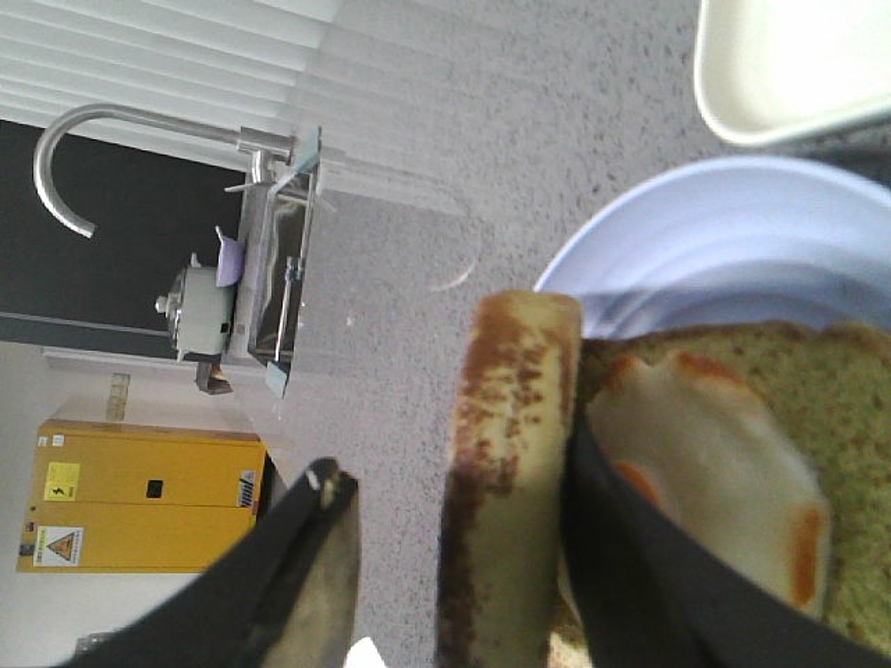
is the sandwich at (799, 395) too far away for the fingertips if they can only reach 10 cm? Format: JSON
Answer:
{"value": false}
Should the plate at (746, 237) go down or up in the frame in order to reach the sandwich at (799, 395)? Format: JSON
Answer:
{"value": "down"}
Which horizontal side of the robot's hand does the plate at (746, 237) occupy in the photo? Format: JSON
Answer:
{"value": "right"}
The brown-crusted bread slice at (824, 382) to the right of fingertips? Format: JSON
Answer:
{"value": true}
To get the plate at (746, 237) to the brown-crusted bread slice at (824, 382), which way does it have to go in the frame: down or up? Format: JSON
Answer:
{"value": "down"}
